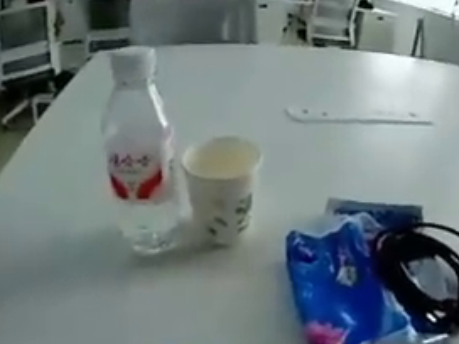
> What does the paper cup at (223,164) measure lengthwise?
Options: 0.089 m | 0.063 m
0.089 m
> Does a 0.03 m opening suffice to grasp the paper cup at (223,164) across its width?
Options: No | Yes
No
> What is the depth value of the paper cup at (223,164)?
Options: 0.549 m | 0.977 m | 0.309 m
0.309 m
